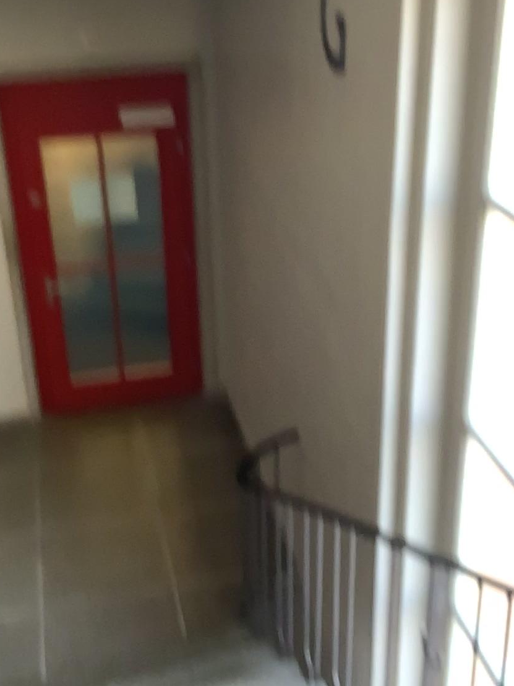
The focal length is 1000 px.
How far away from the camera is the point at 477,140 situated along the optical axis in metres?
3.19

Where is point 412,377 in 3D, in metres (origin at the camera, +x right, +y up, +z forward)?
(0.56, -0.12, 3.60)

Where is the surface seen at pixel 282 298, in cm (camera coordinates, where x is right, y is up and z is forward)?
(13, 22, 493)

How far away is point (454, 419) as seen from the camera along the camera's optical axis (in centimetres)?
360

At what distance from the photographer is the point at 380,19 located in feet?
10.8

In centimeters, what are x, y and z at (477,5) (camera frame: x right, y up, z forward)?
(66, 101, 301)

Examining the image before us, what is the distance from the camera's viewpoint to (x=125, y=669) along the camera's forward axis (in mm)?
4636

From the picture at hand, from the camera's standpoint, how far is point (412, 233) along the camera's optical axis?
3.42 m

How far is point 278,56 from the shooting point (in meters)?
4.57

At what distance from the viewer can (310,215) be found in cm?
435

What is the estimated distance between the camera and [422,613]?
305cm

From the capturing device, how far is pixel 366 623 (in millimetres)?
3596
